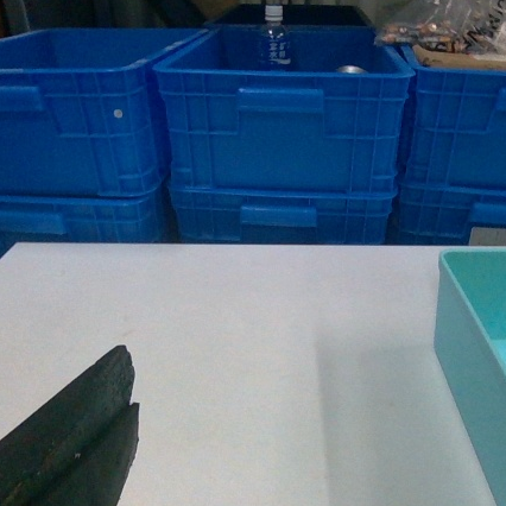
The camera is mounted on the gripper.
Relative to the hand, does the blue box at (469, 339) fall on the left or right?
right
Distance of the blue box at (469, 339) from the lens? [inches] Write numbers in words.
fourteen inches
